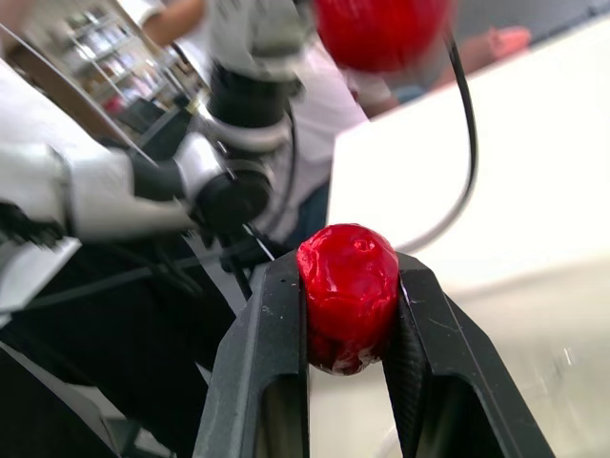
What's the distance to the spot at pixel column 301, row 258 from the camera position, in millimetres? It's roughly 77 mm from the lens.
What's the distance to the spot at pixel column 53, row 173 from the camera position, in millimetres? It's roughly 243 mm from the lens.
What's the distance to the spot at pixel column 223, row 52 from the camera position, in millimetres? It's roughly 221 mm from the lens.
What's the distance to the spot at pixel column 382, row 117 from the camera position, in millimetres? It's roughly 635 mm from the lens.
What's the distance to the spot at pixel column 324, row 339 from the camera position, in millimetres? It's roughly 71 mm from the lens.
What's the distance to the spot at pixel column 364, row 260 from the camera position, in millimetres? It's roughly 73 mm from the lens.
